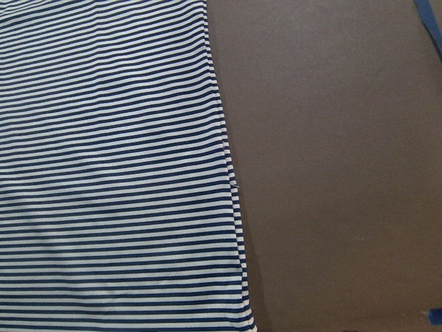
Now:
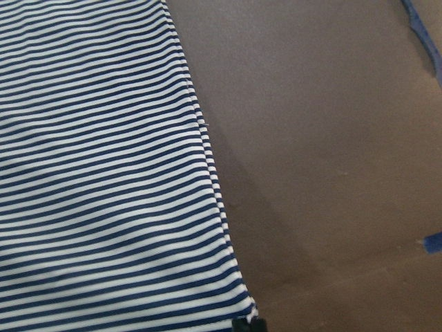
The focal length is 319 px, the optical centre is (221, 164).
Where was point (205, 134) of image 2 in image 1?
[238, 188]
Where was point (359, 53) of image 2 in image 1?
[392, 120]
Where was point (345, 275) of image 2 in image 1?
[349, 331]
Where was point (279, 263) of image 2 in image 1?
[291, 310]
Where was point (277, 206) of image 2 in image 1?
[296, 261]
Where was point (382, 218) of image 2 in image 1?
[391, 286]
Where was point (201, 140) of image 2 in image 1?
[234, 195]
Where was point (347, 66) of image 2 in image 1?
[378, 133]
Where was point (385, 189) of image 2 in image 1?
[398, 258]
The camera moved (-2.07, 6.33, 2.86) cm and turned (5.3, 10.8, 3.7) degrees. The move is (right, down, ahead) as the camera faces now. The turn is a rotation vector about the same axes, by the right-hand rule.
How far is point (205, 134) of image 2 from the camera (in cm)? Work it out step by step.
Match in image 1: (238, 188)
Lens distortion: small
Without the rotation = (238, 188) rotated by (-5.3, -10.8, -3.7) degrees = (180, 219)
Parallax in y = 219 - 134 = 85 px
Pixels from centre = 219 - 164 = 55 px
Depth = (focal length * move down - pixels from centre * move ahead) / parallax = (319 * 6.33 - 55 * 2.86) / 85 = (2019.27 - 157.3) / 85 = 1861.97 / 85 = 21.9 cm
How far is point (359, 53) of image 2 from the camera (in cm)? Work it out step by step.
Match in image 1: (392, 120)
Lens distortion: small
Without the rotation = (392, 120) rotated by (-5.3, -10.8, -3.7) degrees = (318, 144)
Parallax in y = 144 - 53 = 91 px
Pixels from centre = 144 - 164 = -20 px
Depth = (focal length * move down - pixels from centre * move ahead) / parallax = (319 * 6.33 - (-20) * 2.86) / 91 = (2019.27 - (-57.2)) / 91 = 2076.47 / 91 = 22.8 cm
